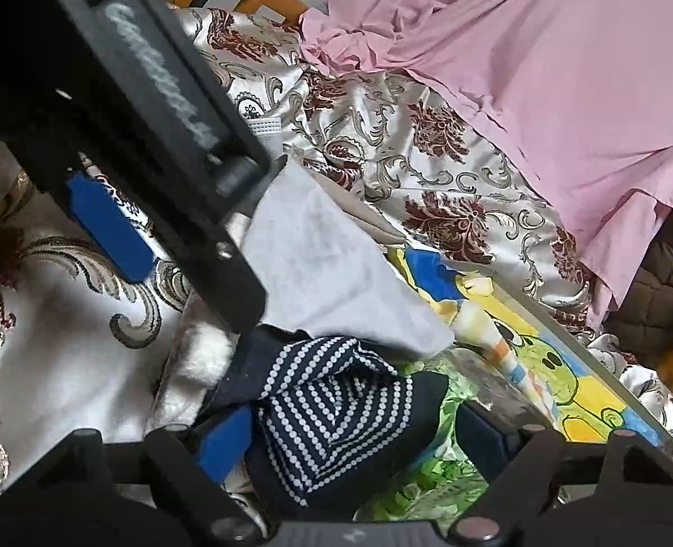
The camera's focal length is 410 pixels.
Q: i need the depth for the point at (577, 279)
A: 70.6 centimeters
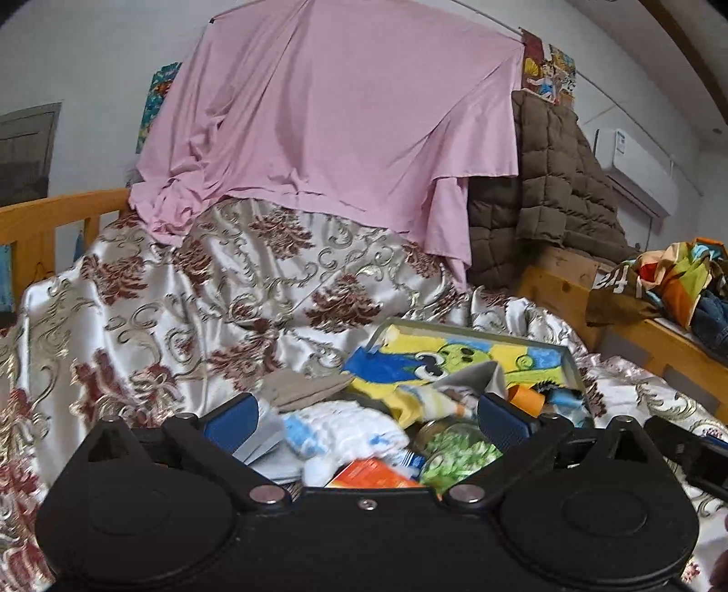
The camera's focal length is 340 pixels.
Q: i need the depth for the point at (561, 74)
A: 114.4 centimeters
